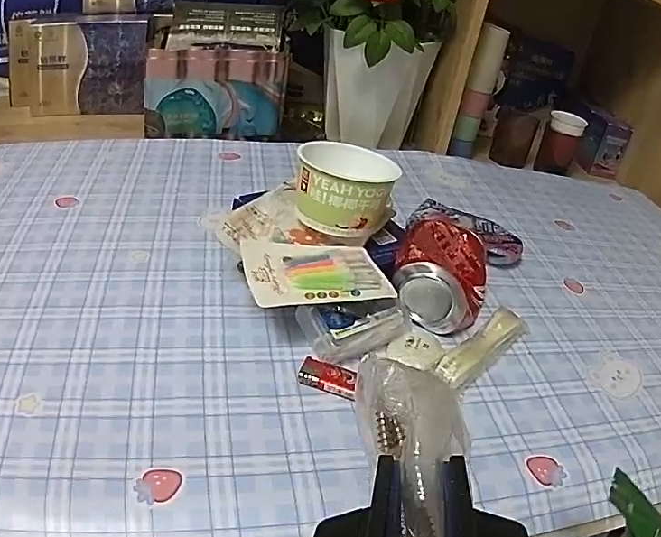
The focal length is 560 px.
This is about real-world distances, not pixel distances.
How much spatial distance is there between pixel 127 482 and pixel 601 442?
0.34 metres

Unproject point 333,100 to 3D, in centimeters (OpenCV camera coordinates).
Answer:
(0.0, -25.5, 82.0)

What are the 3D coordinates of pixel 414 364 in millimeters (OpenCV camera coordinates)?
(63, 71, 408)

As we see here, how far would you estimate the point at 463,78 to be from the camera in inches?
29.89

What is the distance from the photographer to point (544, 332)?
48.7cm

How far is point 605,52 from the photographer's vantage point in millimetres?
1015

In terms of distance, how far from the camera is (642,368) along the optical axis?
46.2 cm

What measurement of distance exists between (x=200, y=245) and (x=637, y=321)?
0.46 meters

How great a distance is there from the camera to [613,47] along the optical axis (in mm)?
987

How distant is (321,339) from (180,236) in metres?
0.21

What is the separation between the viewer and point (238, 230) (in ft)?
1.50

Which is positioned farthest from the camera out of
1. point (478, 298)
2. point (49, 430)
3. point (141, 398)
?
point (478, 298)

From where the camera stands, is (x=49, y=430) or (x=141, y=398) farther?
(x=141, y=398)

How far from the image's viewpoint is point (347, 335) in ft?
1.32

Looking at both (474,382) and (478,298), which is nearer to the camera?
(474,382)

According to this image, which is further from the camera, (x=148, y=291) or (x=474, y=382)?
(x=148, y=291)

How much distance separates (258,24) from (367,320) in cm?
62.2

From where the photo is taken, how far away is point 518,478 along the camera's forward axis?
34.1 cm

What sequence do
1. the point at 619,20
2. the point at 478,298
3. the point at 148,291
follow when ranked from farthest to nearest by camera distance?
the point at 619,20, the point at 478,298, the point at 148,291

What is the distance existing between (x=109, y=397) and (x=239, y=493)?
118 mm

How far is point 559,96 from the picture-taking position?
1077 mm

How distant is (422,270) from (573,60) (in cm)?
85.9

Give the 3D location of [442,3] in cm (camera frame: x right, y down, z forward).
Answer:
(14.1, -36.8, 69.3)
